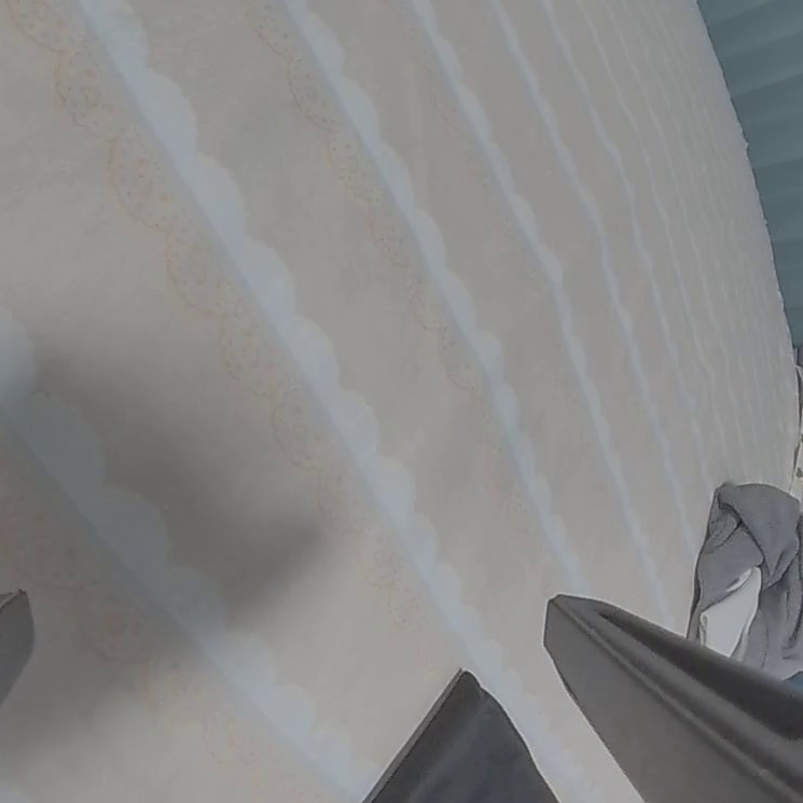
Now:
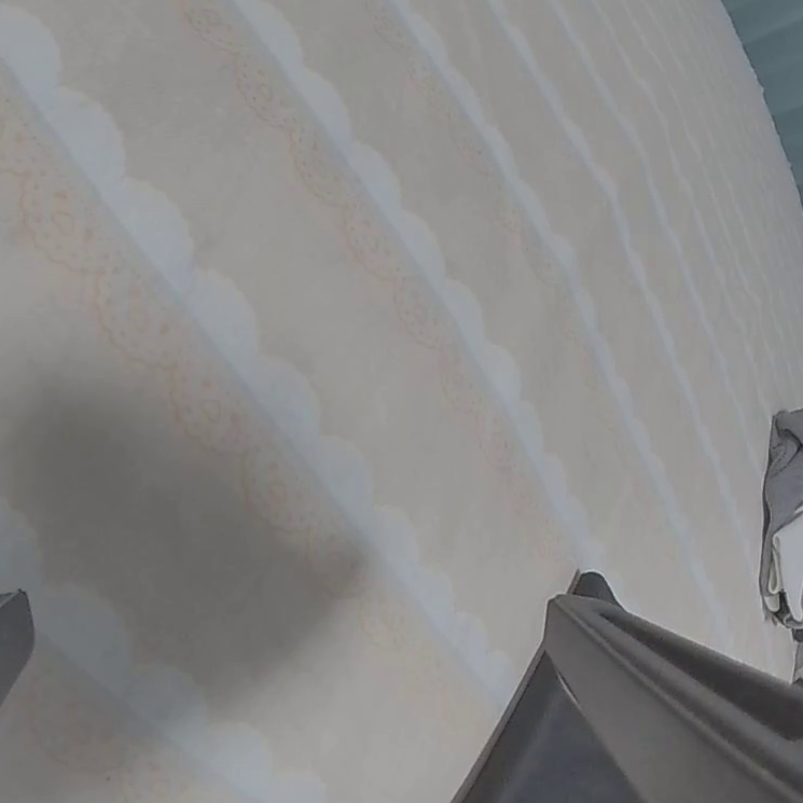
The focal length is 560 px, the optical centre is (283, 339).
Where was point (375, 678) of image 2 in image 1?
[220, 792]
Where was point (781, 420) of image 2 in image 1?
[724, 495]
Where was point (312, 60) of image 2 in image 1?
[207, 144]
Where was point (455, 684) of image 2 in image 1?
[311, 794]
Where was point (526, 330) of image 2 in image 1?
[430, 438]
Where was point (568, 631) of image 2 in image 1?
on the gripper
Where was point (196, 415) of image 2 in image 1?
[28, 550]
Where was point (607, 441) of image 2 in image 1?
[515, 544]
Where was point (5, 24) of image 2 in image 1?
out of view
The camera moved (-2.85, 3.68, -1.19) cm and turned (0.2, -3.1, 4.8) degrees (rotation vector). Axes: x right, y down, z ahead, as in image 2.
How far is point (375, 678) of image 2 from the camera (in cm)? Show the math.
Same point in image 1: (220, 792)
Lens distortion: too large to triangulate
Depth ~ 15.6 cm
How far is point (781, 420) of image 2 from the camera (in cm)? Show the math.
Same point in image 1: (724, 495)
Lens distortion: too large to triangulate
Depth ~ 45.3 cm
